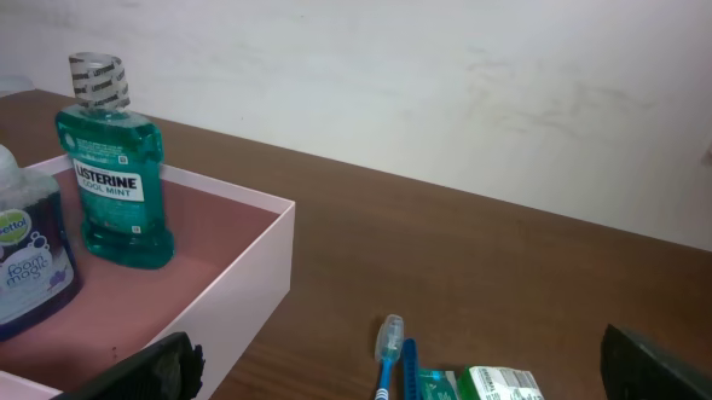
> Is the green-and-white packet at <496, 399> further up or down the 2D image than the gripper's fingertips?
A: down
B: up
A: down
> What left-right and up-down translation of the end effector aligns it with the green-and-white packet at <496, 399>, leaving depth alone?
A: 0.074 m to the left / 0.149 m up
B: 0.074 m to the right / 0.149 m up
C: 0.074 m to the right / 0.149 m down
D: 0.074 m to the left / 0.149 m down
C: 0.074 m to the right / 0.149 m down
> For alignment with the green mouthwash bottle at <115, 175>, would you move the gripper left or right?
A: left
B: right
A: left
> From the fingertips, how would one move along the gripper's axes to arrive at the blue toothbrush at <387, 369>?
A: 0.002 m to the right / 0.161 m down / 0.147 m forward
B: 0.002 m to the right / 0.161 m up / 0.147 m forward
A: 0.002 m to the right / 0.161 m down / 0.147 m forward
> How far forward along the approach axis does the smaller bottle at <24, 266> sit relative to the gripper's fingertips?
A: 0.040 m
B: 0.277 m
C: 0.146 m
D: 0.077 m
C: 0.146 m
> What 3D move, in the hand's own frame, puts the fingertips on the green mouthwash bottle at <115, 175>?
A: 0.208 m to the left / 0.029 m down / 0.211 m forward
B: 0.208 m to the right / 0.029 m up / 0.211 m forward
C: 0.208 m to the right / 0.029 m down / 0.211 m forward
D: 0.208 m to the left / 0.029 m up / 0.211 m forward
A: 0.208 m to the left / 0.029 m down / 0.211 m forward
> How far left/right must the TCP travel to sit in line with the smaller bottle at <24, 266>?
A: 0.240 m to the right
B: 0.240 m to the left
B: 0.240 m to the left
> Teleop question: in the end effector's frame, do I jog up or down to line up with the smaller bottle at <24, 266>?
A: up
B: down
B: down
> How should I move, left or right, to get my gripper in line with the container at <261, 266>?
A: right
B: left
B: left
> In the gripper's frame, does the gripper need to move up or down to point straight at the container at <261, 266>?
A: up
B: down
B: down
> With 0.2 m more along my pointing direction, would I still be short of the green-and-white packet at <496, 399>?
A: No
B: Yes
A: No
